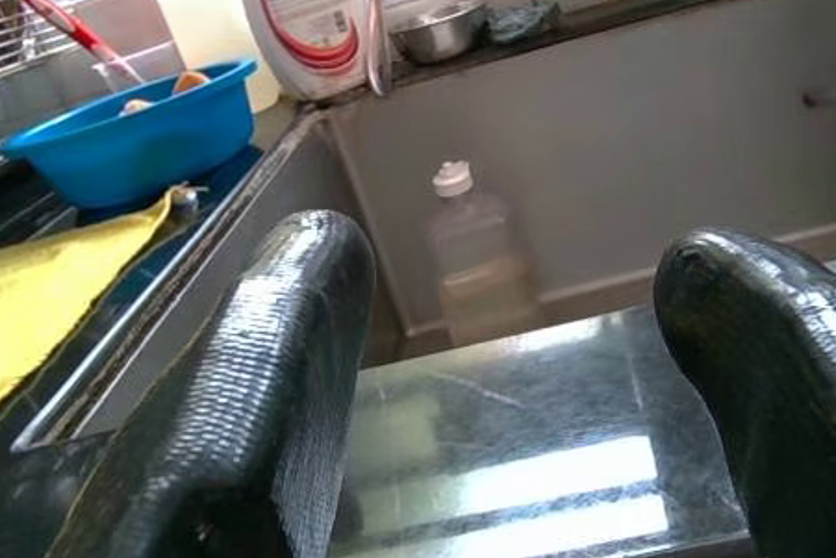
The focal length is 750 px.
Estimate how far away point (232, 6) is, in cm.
59.7
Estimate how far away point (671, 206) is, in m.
0.643
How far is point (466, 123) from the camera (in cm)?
61.3
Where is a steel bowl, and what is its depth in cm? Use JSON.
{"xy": [445, 32], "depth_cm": 59.3}
